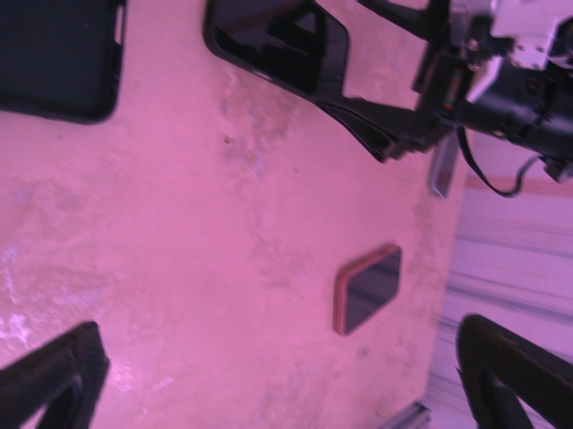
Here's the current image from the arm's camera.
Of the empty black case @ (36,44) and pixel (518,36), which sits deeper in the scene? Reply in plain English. Pixel (518,36) is further.
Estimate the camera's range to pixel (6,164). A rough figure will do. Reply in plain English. About 162mm.
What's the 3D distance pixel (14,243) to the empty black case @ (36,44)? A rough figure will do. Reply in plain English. The distance is about 91mm.
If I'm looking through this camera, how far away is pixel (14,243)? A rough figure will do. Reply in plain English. Around 169mm.
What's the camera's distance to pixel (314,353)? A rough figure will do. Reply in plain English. Pixel (314,353) sits about 390mm away.
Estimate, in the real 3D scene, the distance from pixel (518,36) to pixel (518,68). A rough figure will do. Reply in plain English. Around 73mm, point to point.
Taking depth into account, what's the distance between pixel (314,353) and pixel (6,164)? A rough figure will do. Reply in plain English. I'd say 320mm.
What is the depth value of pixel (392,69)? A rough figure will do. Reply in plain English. The camera is 436mm from pixel (392,69).
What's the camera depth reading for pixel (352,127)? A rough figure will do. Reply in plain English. The depth is 301mm.
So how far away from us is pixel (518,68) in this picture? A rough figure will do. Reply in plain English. Approximately 258mm.
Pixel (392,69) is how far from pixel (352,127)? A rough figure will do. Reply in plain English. That's roughly 182mm.
